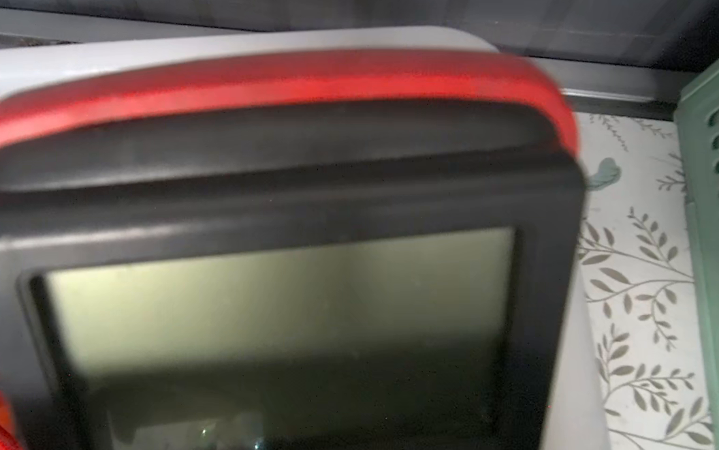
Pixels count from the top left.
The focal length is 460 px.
[request] Distance of the point at (708, 234) from the lens? Roughly is fine. Don't use digits.
[reply] twenty-five centimetres
[request] Estimate the depth separation of the point at (664, 397) relative to the point at (227, 86). Roughly is fine. Don't use digits.
[reply] nineteen centimetres
[request] What's the distance to the point at (213, 13) from the camera position? Roughly is fine. Don't use digits.
[reply] thirty centimetres
